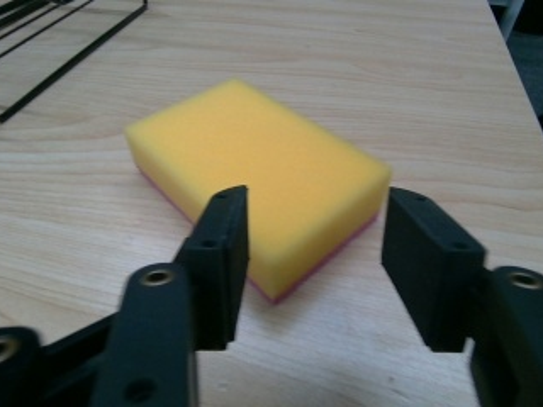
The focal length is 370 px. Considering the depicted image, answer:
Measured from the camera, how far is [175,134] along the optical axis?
0.567 feet

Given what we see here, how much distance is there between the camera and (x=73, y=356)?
63mm

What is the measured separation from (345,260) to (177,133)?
0.096 metres

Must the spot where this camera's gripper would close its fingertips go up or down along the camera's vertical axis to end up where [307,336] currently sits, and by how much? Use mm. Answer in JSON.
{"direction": "down", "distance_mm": 43}

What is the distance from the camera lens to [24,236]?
174 mm

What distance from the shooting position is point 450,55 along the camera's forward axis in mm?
280

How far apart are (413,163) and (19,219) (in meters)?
0.202

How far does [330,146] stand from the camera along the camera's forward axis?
0.539ft

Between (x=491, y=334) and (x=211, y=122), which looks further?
(x=211, y=122)

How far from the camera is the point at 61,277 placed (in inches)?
6.25

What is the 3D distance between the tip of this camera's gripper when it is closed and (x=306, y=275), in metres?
0.045

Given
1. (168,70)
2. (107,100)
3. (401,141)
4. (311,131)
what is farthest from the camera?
(168,70)

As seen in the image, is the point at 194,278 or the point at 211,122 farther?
the point at 211,122

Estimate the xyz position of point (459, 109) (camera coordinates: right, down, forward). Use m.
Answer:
(0.121, -0.061, 0.232)

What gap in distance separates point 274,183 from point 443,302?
0.088 m

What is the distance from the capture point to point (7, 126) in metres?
0.234

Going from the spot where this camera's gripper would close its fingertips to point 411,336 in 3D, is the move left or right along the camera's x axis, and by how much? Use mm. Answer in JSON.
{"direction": "right", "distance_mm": 39}

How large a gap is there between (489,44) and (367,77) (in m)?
0.118

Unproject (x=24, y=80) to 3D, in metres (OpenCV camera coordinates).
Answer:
(-0.177, -0.088, 0.270)

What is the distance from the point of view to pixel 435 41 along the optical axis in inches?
11.63

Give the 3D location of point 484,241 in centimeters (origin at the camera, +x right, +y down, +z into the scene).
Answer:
(9.6, 1.7, 16.3)

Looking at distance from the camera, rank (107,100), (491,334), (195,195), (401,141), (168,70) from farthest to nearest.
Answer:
1. (168,70)
2. (107,100)
3. (401,141)
4. (195,195)
5. (491,334)

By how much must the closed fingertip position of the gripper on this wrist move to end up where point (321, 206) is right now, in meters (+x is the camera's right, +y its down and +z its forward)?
(0.006, -0.005, 0.029)

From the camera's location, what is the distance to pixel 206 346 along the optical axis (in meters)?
0.078

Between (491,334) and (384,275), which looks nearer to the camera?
(491,334)

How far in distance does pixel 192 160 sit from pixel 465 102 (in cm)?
18.5

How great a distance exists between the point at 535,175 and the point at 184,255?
0.198 m
